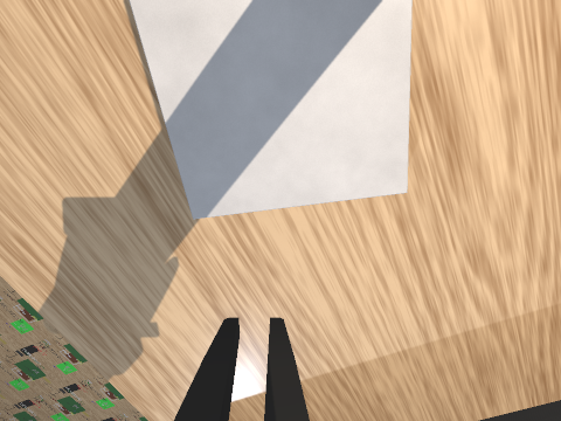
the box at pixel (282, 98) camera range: 9.9 inches
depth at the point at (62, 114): 11.0 inches
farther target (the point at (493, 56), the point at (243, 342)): the point at (243, 342)
